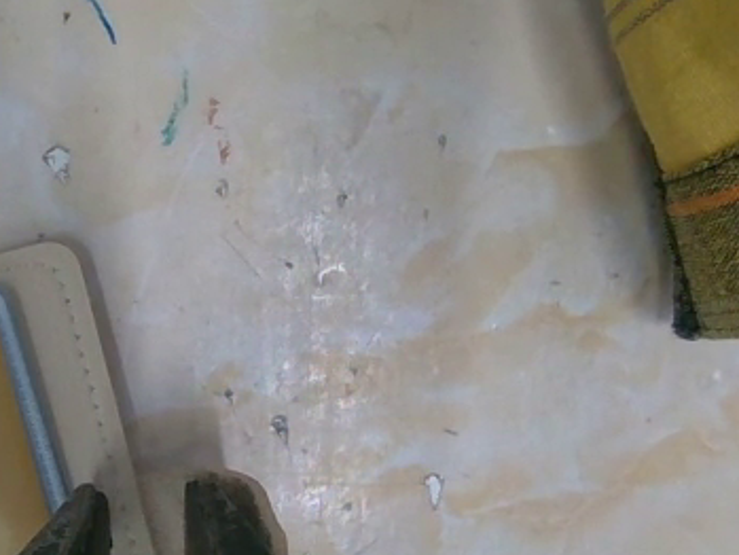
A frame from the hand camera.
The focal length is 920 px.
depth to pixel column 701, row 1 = 128mm
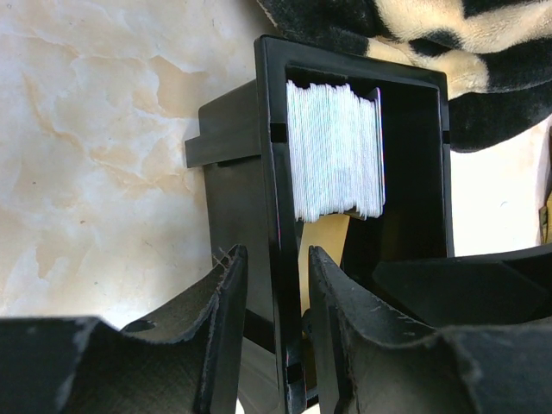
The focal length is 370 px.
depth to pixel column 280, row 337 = 134mm
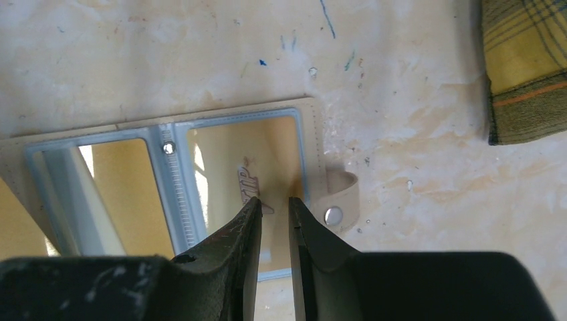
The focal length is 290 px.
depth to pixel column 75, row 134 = 142mm
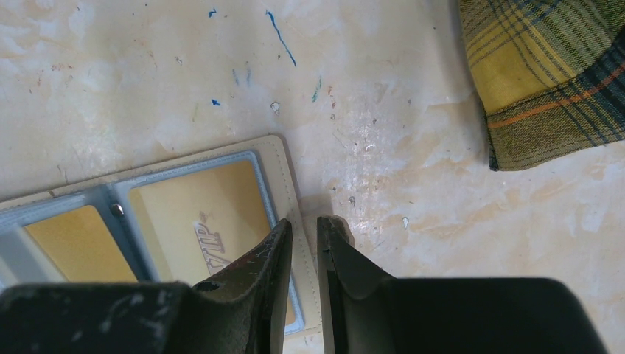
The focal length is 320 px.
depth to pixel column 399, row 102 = 145mm
